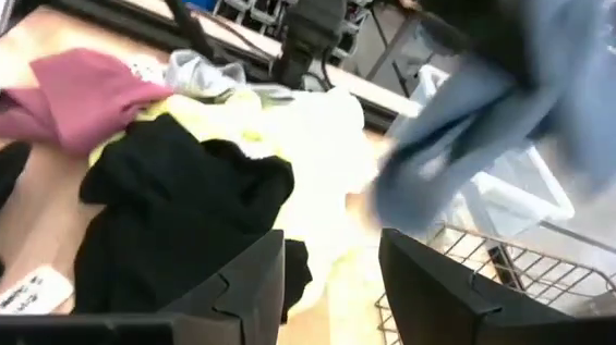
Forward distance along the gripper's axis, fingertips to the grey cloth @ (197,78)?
336 mm
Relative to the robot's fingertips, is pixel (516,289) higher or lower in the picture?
lower
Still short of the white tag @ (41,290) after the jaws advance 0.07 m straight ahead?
yes
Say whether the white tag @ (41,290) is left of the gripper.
yes
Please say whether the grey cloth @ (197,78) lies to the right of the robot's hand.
no
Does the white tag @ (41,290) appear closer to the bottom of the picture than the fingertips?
yes
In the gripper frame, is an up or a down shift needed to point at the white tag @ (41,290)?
down
